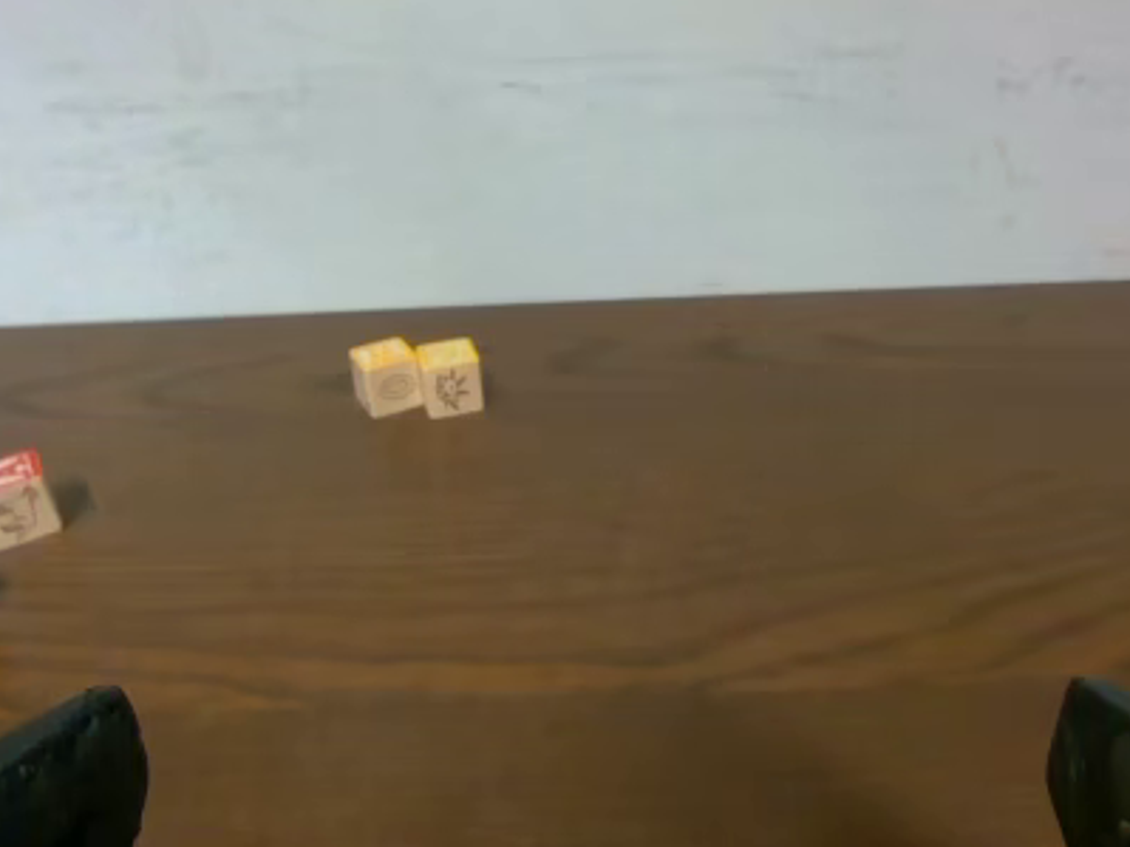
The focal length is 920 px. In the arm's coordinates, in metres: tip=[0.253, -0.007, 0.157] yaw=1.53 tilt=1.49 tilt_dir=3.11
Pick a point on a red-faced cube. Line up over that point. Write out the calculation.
Red-faced cube: pixel (7, 497)
Going straight down, the gripper lands: below the image
Offset right in the image ≈ -0.262 m
Offset up in the image ≈ 0.267 m
Image right, in the arm's axes = (cos(yaw), sin(yaw)) = (cos(1.53), sin(1.53)) = (0.041, 0.999)
Image up, in the arm's axes = (-sin(yaw), cos(yaw)) = (-0.999, 0.041)
Move = offset right × image right + offset up × image up = -0.262 × (0.041, 0.999) + 0.267 × (-0.999, 0.041) = (-0.277, -0.251) m
Goal = tip + move = (0.253, -0.007) + (-0.277, -0.251) = (-0.024, -0.258) m
Length of the move = √((-0.277)² + (-0.251)²) = 0.374 m
Lined up before moving (within 0.02 m)? 0.374 ≥ 0.02, so no
